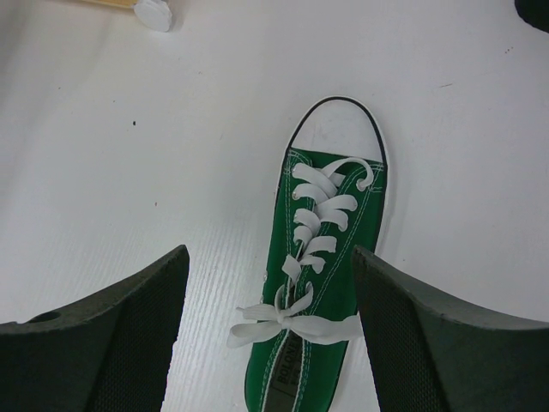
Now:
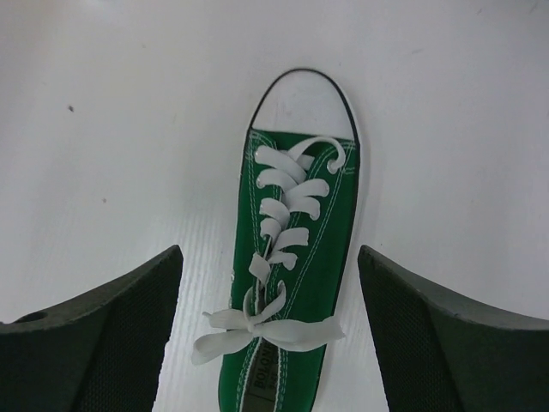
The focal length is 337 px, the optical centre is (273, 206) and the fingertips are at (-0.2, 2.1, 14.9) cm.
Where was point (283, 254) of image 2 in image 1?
[313, 258]
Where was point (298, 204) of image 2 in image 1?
[329, 216]
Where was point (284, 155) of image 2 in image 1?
[318, 172]
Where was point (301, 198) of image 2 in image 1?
[331, 211]
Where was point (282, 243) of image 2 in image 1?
[312, 248]
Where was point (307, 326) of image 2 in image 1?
[331, 323]
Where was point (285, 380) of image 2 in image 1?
[307, 373]
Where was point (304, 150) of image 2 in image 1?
[336, 169]
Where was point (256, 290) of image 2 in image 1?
[288, 286]
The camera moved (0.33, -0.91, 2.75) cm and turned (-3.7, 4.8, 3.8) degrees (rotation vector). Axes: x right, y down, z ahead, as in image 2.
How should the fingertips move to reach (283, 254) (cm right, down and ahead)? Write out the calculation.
Match in image 1: (313, 258)
Lens distortion: small
Without the rotation = (313, 258) rotated by (3.7, -4.8, -3.8) degrees = (287, 234)
Parallax in y = 234 - 254 = -20 px
Pixels from centre = 234 - 206 = 28 px
Depth = (focal length × move down - pixels from centre × move ahead) / parallax = (337 × (-0.91) - 28 × 2.75) / (-20) = (-306.67 - 77) / (-20) = -383.67 / (-20) = 19.2 cm
Right of the camera = (x - centre x) × depth / focal length = (283 - 273) × 19.2 / 337 = 0.6 cm
Down from the camera = (y - centre y) × depth / focal length = (254 - 206) × 19.2 / 337 = 2.7 cm
From the fingertips = (right, down, depth) - fingertips = (0.6, 2.7, 19.2) - (-0.2, 2.1, 14.9) = (0.8, 0.6, 4.3) cm
If I closed now, would that point be between the fingertips? no
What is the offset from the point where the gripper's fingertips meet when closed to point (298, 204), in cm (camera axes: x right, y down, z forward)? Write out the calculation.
Match in image 1: (329, 216)
Lens distortion: small
Without the rotation = (329, 216) rotated by (3.7, -4.8, -3.8) degrees = (300, 191)
Parallax in y = 191 - 204 = -13 px
Pixels from centre = 191 - 206 = -15 px
Depth = (focal length × move down - pixels from centre × move ahead) / parallax = (337 × (-0.91) - (-15) × 2.75) / (-13) = (-306.67 - (-41.25)) / (-13) = -265.42 / (-13) = 20.4 cm
Right of the camera = (x - centre x) × depth / focal length = (298 - 273) × 20.4 / 337 = 1.5 cm
Down from the camera = (y - centre y) × depth / focal length = (204 - 206) × 20.4 / 337 = -0.1 cm
From the fingertips = (right, down, depth) - fingertips = (1.5, -0.1, 20.4) - (-0.2, 2.1, 14.9) = (1.7, -2.2, 5.5) cm
If I closed now, would that point be between the fingertips? no
